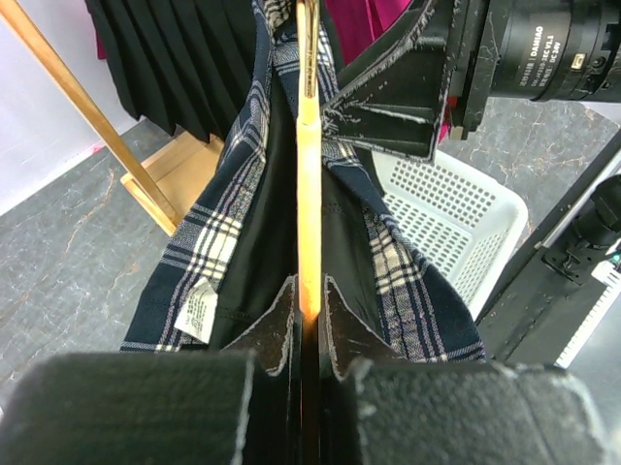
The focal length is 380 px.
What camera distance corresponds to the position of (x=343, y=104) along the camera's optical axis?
23.4cm

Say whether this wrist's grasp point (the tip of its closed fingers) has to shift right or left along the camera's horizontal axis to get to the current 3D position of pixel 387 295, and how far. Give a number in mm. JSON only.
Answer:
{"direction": "right", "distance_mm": 40}

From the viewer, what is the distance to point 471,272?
0.565m

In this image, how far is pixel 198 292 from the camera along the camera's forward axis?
0.594 ft

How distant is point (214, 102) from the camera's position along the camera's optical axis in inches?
20.38

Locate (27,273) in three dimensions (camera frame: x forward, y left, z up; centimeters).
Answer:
(63.8, 49.0, -6.8)

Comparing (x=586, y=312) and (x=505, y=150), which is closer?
(x=586, y=312)

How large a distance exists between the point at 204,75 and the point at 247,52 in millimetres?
100

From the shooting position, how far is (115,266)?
2.095 feet

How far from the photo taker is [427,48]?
198 mm

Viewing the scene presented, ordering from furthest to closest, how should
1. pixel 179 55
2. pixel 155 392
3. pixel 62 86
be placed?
pixel 179 55, pixel 62 86, pixel 155 392

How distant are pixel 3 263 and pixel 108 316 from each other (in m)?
0.227

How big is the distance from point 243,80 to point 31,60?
0.392 metres

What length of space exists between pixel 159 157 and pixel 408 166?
17.39 inches

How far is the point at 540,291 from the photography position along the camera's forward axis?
1.970 ft

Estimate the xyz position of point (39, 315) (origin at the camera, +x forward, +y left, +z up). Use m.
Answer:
(0.607, 0.447, -0.132)

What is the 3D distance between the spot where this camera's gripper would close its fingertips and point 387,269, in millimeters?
72

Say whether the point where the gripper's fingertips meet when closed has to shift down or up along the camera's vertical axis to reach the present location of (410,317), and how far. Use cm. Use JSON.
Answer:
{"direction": "down", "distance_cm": 2.5}

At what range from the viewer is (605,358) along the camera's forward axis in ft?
1.829

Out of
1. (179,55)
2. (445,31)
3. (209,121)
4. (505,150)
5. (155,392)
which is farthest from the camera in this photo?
(505,150)

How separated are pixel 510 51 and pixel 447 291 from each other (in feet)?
0.417

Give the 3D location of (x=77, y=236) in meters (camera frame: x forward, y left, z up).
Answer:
(0.665, 0.422, -0.005)

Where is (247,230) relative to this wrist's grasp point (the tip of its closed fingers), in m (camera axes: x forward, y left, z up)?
(0.040, 0.032, 0.021)

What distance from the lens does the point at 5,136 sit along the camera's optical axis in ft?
2.041

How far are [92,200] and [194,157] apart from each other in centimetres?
20.1

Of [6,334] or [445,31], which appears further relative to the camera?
[6,334]

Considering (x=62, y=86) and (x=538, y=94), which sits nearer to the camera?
(x=538, y=94)
